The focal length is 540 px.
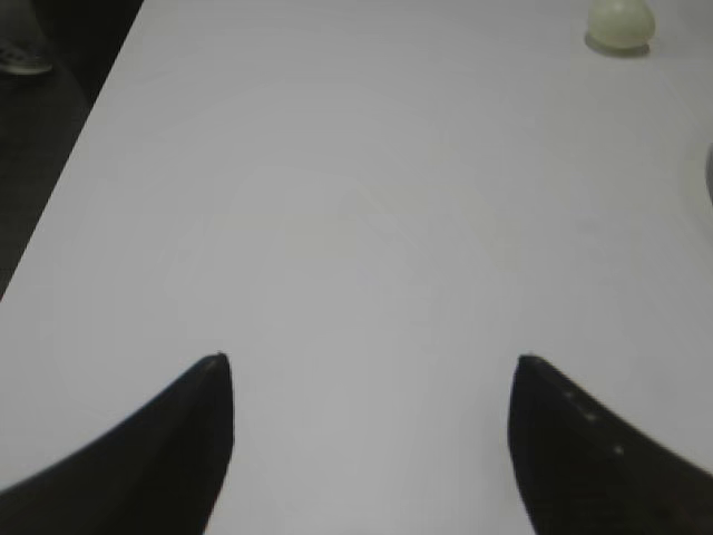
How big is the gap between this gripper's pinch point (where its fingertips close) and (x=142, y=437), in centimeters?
5.1

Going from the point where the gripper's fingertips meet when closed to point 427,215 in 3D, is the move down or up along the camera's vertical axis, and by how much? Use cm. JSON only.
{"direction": "up", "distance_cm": 6.2}

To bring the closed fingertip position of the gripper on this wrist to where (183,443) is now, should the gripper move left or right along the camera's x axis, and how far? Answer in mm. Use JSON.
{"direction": "left", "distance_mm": 32}

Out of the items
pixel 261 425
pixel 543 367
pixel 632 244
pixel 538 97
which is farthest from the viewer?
pixel 538 97

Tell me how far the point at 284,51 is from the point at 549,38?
0.272 m

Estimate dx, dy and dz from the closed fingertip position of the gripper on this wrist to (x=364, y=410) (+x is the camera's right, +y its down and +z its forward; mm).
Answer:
(1, 68, 226)

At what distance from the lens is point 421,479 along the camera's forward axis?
12.63 inches

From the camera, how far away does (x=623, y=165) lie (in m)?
0.460

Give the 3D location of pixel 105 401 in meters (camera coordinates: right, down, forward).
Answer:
(-0.164, 0.096, 0.355)

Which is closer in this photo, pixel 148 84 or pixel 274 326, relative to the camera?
pixel 274 326

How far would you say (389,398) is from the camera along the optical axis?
35.0 cm

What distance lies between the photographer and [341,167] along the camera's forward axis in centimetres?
47.0

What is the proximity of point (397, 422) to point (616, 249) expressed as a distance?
213 millimetres

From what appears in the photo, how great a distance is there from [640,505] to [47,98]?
7.144 feet

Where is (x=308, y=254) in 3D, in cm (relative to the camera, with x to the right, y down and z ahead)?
(-4.0, 0.2, 41.8)

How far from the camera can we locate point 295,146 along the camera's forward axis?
0.486 metres

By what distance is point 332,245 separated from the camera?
422 mm

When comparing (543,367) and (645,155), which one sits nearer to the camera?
(543,367)

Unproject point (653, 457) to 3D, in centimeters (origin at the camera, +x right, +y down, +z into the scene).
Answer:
(4.2, 2.9, 7.9)

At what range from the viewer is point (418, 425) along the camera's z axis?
1.115ft

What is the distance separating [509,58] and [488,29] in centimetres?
5.2

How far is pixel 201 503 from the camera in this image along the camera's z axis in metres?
0.102

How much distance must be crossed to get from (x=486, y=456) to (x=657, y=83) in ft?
1.300

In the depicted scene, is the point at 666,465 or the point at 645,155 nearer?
the point at 666,465

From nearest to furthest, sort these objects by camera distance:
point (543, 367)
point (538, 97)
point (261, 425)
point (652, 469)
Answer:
1. point (652, 469)
2. point (543, 367)
3. point (261, 425)
4. point (538, 97)

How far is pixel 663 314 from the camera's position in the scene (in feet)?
1.243

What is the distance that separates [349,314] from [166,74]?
33.4 cm
